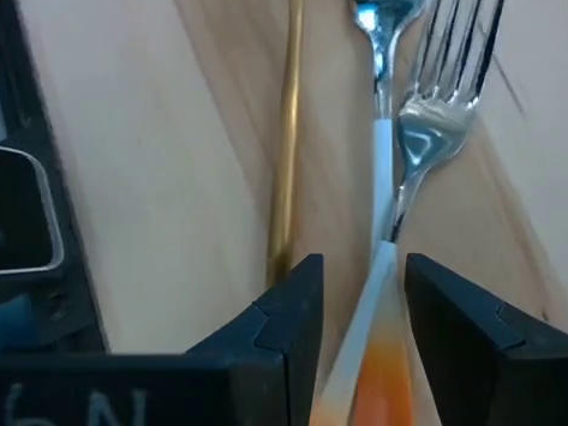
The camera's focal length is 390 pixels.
> How far left or right of the fingertips is the silver utensil @ x=443, y=94? Use centimetres.
Roughly 2.0 cm to the right.
> Tool tip moves 4 cm along its heading. Still short of the silver utensil @ x=443, y=94 afterwards?
No.
> In the wrist camera, up or down from the end effector centerline, how far is the silver utensil @ x=443, y=94? Use centimetres.
4.7 cm up in the wrist view.
